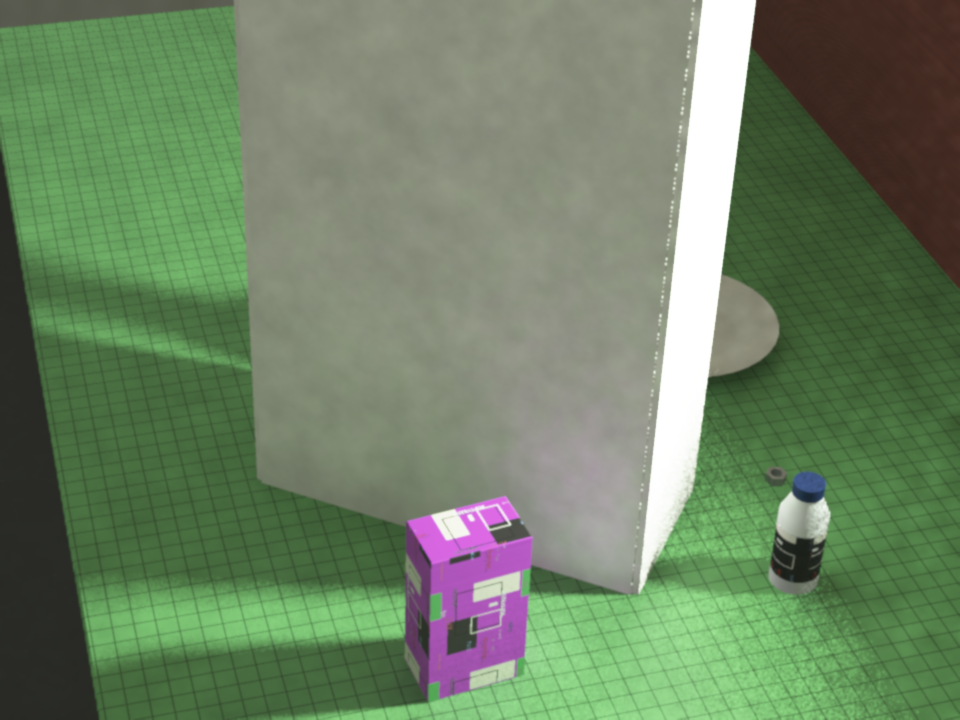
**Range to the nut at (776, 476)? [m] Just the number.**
1.96

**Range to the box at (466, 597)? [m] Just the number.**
1.64

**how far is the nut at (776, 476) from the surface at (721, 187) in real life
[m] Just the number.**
0.40

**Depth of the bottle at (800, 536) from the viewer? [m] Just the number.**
1.78

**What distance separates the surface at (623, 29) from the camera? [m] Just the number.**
1.49

